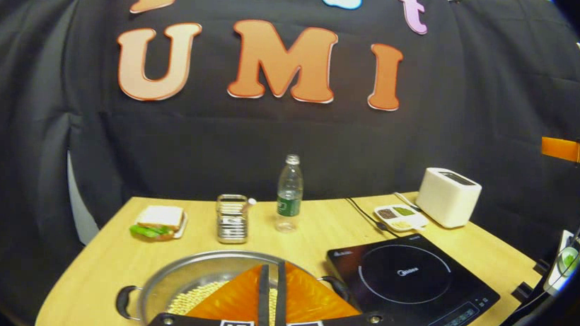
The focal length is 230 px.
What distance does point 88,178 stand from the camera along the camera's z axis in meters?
0.621

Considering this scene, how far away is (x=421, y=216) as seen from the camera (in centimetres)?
61.3

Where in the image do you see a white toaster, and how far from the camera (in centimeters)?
(448, 196), 55.1 centimeters

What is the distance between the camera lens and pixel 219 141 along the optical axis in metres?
0.749

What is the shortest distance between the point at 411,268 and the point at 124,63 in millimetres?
1054

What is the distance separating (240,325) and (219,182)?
2.520ft

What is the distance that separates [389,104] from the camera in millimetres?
815

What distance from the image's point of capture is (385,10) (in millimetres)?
663

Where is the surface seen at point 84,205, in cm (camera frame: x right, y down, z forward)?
(-82.8, 21.1, 62.0)

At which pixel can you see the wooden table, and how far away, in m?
(114,257), 0.346 m

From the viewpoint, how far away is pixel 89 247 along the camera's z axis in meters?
0.338

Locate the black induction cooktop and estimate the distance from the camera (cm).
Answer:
(412, 286), 30.6 cm

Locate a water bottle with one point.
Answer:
(290, 192)

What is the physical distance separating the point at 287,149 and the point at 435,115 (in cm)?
71.7

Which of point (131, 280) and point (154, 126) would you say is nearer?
point (131, 280)

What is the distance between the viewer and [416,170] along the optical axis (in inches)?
37.60

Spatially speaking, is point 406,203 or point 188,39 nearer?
point 188,39

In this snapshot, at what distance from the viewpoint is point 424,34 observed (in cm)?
72.6

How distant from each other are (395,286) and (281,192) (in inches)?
14.33

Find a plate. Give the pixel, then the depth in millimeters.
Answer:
[182, 230], 499 millimeters

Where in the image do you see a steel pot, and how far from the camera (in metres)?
(192, 281), 0.314 metres

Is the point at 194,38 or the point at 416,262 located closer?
the point at 416,262

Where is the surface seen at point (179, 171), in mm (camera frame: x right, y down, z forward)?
(-405, 38, 759)
